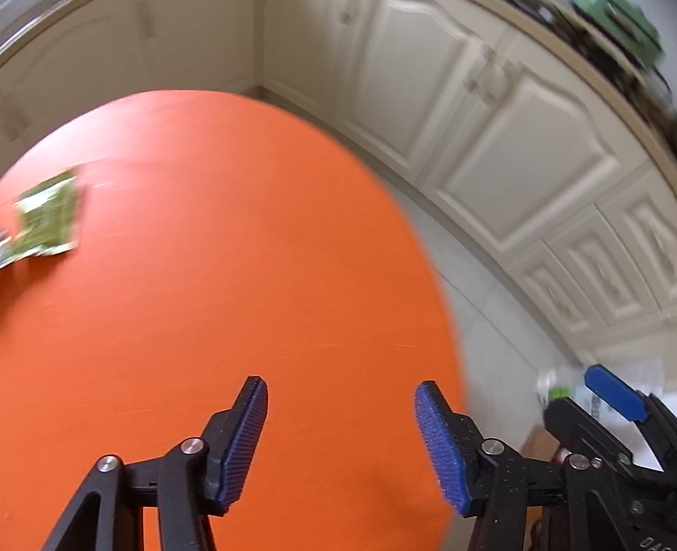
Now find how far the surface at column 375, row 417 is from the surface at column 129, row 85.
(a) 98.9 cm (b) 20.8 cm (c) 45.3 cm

a

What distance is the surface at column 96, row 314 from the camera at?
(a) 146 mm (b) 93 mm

a

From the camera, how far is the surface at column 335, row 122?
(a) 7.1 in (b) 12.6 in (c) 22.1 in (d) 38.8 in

d

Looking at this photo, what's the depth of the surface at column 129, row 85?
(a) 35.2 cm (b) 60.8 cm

b

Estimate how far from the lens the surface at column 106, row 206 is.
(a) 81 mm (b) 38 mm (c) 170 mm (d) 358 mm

c

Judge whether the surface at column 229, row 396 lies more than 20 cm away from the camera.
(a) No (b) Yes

a

